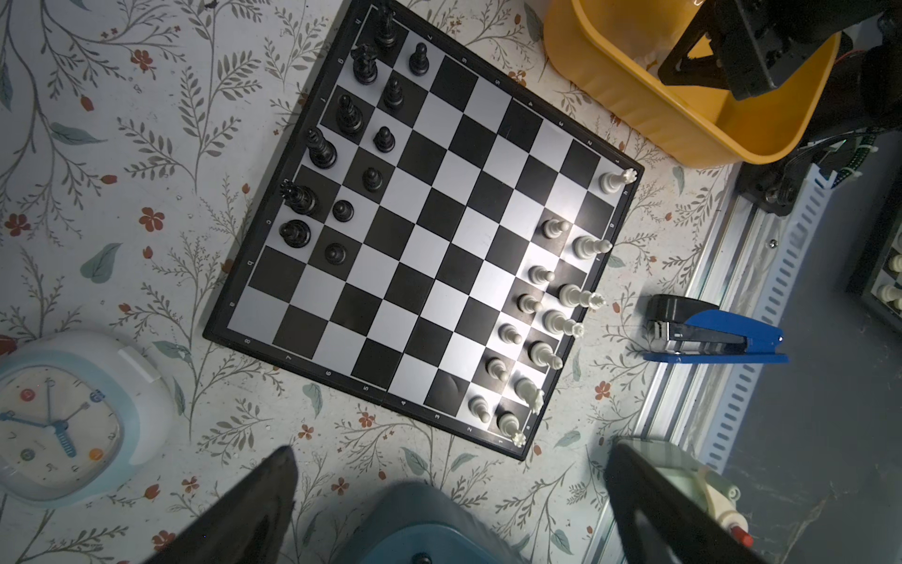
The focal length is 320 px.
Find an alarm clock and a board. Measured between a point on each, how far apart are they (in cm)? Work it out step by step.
Alarm clock: at (86, 400), depth ≈ 21.2 cm
Board: at (383, 324), depth ≈ 25.9 cm
Offset across the image ≈ 19.5 cm
Depth offset = 25.9 - 21.2 = 4.7 cm
Distance = √(offset across the image² + depth offset²) = √(19.5² + 4.7²) = 20.1 cm
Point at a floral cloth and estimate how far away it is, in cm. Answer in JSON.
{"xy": [151, 95], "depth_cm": 23.3}
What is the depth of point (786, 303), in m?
0.361
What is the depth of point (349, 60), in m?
0.243
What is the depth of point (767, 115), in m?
0.296
